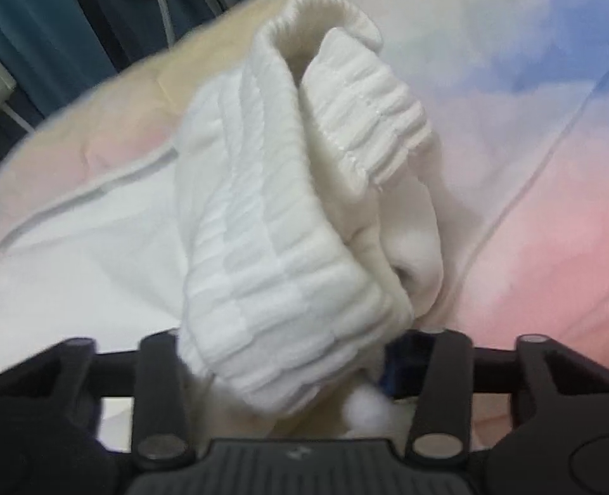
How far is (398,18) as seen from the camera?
0.38 meters

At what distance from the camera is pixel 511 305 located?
195 mm

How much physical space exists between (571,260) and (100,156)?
45.9 cm

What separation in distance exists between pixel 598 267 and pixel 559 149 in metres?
0.08

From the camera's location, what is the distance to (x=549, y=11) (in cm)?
29.4

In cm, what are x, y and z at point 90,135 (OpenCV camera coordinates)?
(-25.8, -13.0, 51.5)

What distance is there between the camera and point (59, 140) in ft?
1.79

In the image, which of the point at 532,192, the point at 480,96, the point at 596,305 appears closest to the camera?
the point at 596,305

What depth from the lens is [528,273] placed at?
200 mm

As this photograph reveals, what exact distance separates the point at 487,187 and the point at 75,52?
1838 mm

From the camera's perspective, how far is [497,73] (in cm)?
29.5

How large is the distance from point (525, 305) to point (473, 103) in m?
0.16

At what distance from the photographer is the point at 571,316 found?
0.18 m

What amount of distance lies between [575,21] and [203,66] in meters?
0.39

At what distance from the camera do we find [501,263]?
0.684 feet

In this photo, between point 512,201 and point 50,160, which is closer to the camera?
point 512,201

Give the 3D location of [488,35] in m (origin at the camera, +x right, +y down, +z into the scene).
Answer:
(0.143, -0.161, 0.318)

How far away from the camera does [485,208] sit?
23.0cm

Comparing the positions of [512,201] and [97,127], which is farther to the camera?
[97,127]

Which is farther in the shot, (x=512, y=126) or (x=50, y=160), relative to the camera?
(x=50, y=160)

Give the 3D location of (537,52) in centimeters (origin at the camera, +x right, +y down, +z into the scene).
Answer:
(16.5, -13.4, 28.3)

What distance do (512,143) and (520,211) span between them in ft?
0.18

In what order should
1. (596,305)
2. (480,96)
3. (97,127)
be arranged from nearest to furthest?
(596,305), (480,96), (97,127)
